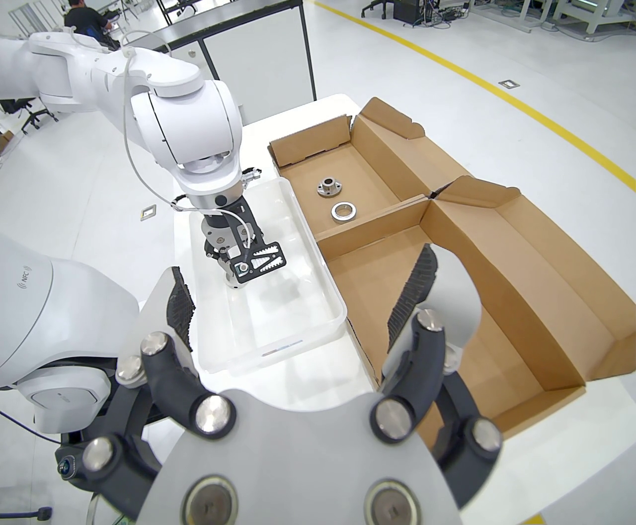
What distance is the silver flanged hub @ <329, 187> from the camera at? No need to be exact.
52cm.
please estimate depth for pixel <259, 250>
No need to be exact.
31cm.
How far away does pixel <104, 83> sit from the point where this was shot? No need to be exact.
25cm.
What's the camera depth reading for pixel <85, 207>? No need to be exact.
188cm.
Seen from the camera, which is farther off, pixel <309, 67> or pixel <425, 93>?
Pixel <425, 93>.
